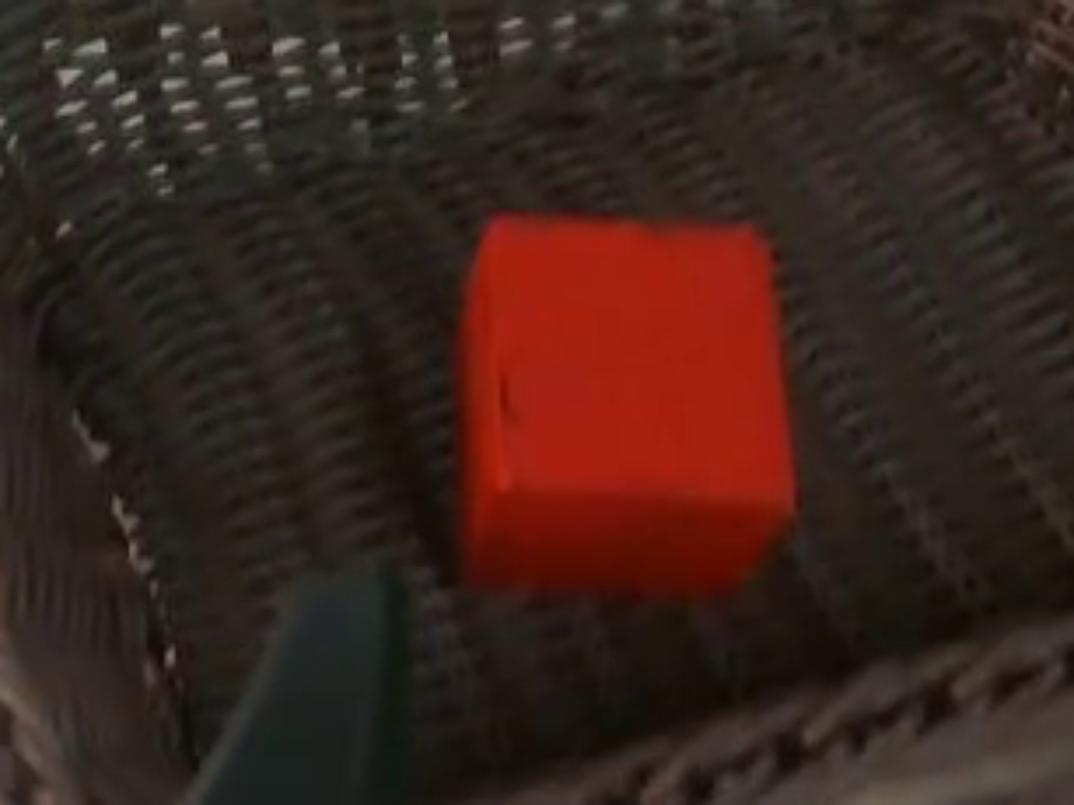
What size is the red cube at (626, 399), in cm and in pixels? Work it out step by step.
Actual span ≈ 6.2 cm
Edge pixels: (626, 222), (626, 593)
Apparent span = 593 − 222 = 371 px
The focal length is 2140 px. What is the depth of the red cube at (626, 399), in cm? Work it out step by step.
Depth = focal length × actual span / apparent span = 2140 × 6.2 / 371 = 35.8 cm
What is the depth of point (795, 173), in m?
0.439
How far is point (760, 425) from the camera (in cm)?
34.6
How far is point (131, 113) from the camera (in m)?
0.416
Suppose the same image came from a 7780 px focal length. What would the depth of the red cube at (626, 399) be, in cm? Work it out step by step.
Depth = focal length × actual span / apparent span = 7780 × 6.2 / 371 = 130.0 cm
